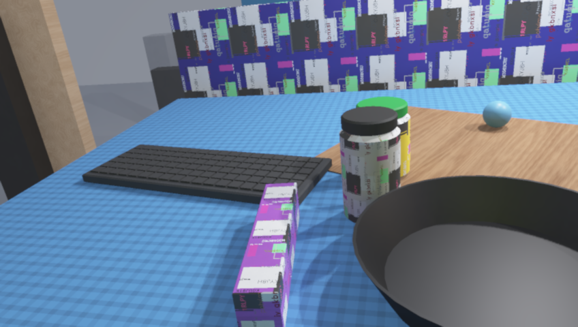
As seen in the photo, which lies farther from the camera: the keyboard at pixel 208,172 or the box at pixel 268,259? the keyboard
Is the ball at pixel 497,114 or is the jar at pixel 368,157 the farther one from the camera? the ball
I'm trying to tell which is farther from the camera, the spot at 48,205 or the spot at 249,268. the spot at 48,205
